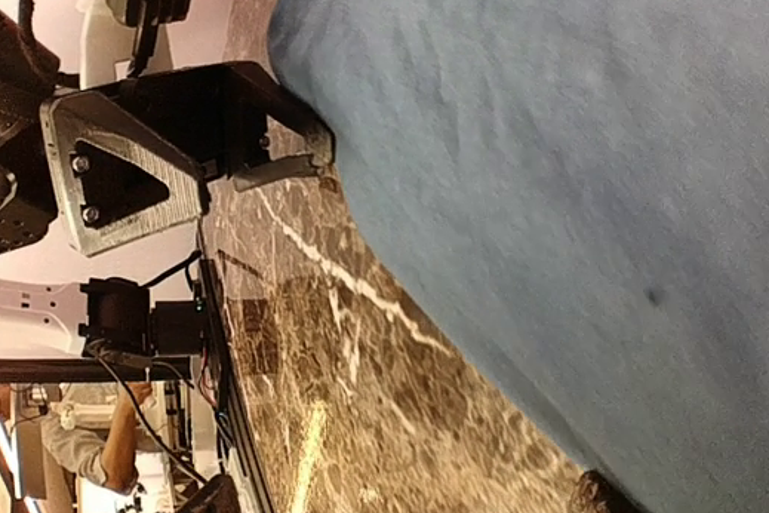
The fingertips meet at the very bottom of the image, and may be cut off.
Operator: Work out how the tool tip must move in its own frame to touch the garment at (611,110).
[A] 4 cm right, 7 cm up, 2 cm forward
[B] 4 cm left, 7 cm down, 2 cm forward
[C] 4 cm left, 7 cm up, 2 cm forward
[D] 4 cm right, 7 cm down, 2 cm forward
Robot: A
